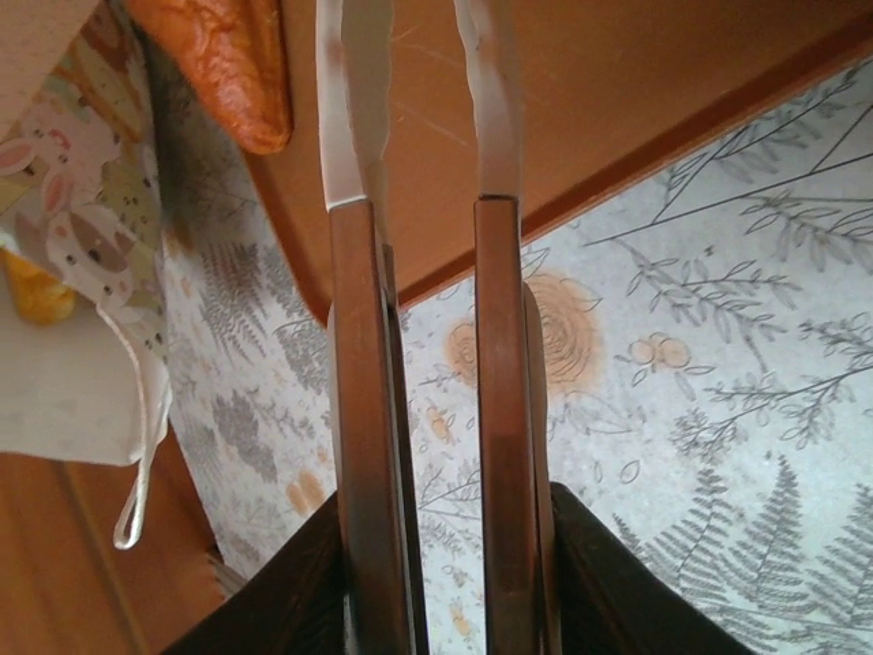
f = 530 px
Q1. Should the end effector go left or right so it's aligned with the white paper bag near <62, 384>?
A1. Left

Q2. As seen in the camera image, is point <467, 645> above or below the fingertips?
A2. Below

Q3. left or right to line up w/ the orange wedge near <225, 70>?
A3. Left

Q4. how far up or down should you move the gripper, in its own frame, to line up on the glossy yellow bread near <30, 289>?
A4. Down: 0.059 m

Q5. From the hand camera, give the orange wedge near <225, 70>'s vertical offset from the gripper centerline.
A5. Up: 0.070 m

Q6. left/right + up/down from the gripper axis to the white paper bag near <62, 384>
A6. Left: 0.246 m and down: 0.111 m

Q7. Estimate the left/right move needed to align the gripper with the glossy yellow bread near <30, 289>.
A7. Left: 0.270 m

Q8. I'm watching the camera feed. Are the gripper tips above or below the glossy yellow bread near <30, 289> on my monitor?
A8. Below

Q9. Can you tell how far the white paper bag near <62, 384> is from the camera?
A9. 0.339 m

